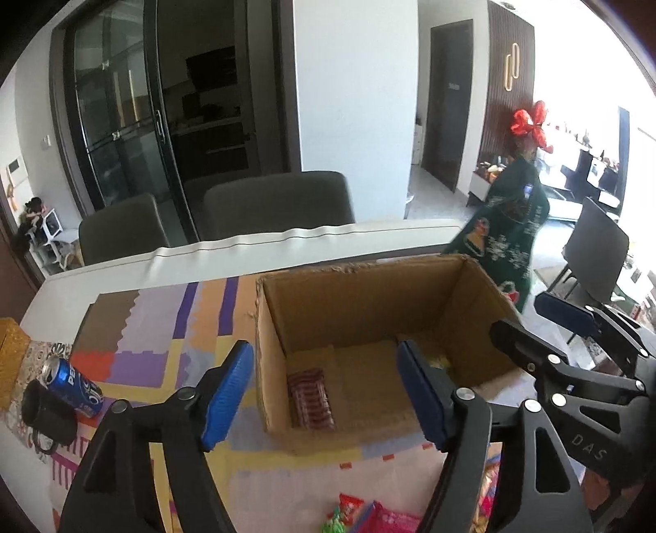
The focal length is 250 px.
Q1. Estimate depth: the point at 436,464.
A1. 21.9 centimetres.

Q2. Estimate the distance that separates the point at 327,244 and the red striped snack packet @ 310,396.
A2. 34.1 centimetres.

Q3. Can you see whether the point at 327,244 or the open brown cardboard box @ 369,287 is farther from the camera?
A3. The point at 327,244.

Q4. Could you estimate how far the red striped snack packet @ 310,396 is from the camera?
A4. 28.0 centimetres.

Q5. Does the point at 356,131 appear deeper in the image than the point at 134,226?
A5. Yes.

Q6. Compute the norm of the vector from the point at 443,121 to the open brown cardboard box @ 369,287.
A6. 358.6 centimetres.

